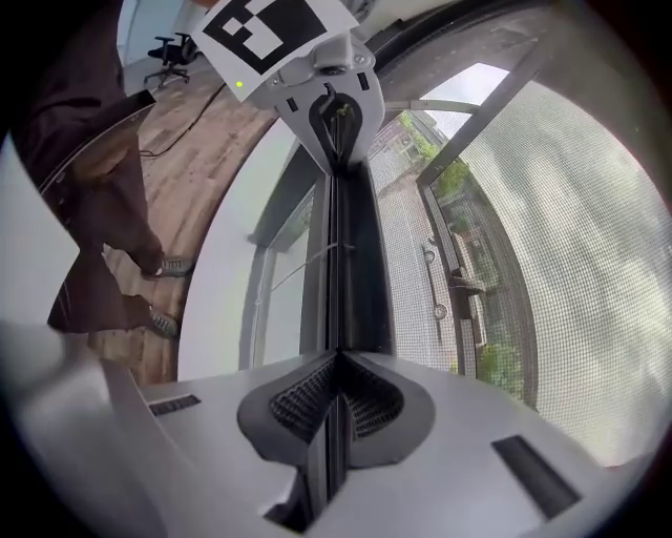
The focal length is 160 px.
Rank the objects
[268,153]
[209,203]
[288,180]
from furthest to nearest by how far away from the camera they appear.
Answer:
[268,153]
[209,203]
[288,180]

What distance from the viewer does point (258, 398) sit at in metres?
0.049

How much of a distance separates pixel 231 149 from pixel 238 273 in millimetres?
1053

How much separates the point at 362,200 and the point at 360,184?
0.88 inches

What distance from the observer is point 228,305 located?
75.6 cm

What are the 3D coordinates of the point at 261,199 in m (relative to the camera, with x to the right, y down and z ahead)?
(-0.545, -0.532, 1.009)

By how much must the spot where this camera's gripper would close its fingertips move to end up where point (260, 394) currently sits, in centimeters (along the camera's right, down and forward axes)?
(-2.4, -0.4, -5.5)

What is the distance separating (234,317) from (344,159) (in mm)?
911

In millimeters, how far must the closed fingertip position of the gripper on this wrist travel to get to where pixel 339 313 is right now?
32

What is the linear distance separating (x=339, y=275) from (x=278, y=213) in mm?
673

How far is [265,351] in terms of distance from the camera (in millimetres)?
746

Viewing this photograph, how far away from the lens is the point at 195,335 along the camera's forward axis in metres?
0.606

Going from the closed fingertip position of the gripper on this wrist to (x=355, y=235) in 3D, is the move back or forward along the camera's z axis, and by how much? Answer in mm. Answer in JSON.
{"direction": "forward", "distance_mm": 42}

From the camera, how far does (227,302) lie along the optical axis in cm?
75.5

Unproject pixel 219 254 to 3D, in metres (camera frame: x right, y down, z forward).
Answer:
(-0.671, -0.107, 0.776)

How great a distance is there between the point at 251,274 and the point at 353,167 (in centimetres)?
89.8

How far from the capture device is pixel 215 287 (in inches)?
28.75

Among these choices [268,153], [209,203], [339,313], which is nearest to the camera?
[339,313]

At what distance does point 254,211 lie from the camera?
0.959m

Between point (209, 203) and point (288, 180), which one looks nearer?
point (288, 180)

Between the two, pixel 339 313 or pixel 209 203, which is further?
pixel 209 203

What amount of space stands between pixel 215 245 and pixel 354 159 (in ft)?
3.098

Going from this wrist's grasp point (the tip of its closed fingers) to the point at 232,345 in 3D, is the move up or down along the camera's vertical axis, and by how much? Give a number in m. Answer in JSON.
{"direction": "down", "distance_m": 0.330}

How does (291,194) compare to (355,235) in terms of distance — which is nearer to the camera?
(355,235)

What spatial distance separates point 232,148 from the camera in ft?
3.127

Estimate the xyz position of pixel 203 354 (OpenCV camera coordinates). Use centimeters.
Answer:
(-67.9, 40.7, 60.2)

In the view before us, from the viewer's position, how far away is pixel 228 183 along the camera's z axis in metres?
0.900
